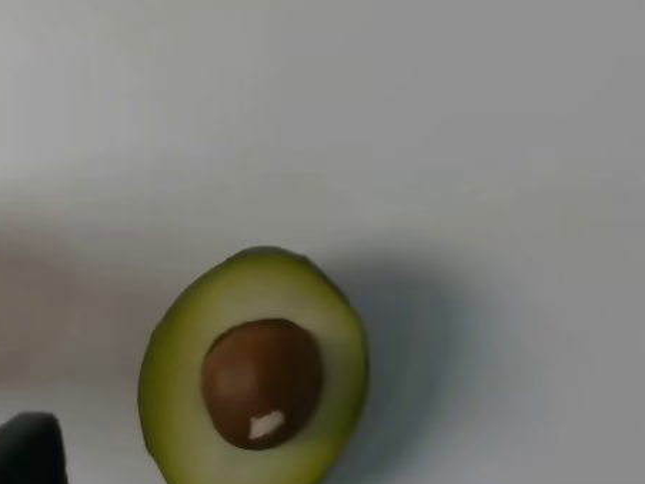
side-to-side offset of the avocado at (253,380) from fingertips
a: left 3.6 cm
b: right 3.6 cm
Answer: a: left 3.6 cm
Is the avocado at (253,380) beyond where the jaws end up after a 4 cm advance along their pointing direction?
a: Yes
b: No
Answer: a: Yes
